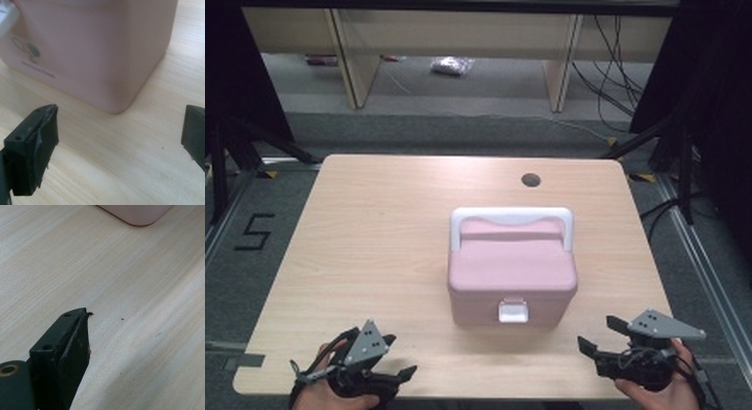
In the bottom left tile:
Q1. depth of the spot at pixel column 67, row 250
A1. about 19.3 cm

Q2. I need the actual distance from the spot at pixel column 67, row 250 to the spot at pixel column 158, row 258, not the on-screen one.
A2. about 7.6 cm

Q3. What's the distance to the spot at pixel column 142, row 248 from the camera position?
A3. about 18.4 cm

